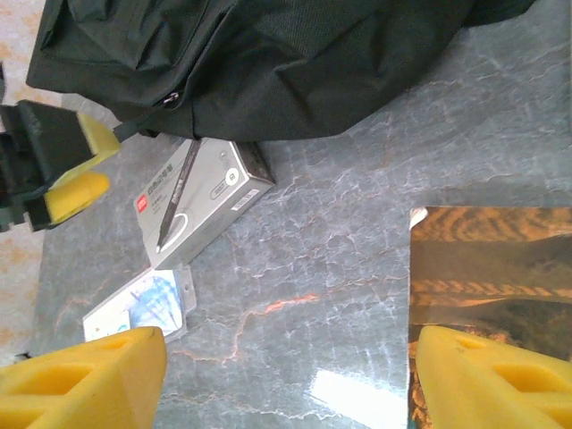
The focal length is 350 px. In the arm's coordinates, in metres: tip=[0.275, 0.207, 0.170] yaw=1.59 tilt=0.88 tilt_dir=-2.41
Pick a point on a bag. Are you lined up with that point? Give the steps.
Bag: pixel (295, 63)
Going straight down, the gripper lands at: (429, 306)
Offset right in the picture ~ -0.050 m
Offset up in the picture ~ 0.136 m
Picture right, in the arm's axes = (cos(yaw), sin(yaw)) = (cos(1.59), sin(1.59)) = (-0.019, 1.000)
Picture up, in the arm's axes = (-sin(yaw), cos(yaw)) = (-1.000, -0.019)
Move = offset right * picture right + offset up * picture up = -0.050 * (-0.019, 1.000) + 0.136 * (-1.000, -0.019) = (-0.135, -0.053) m
Target = tip + move = (0.275, 0.207) + (-0.135, -0.053) = (0.140, 0.154) m
Length of the move = sqrt((-0.135)**2 + (-0.053)**2) = 0.145 m
Lined up (within 0.02 m)? 0.145 >= 0.02, so no
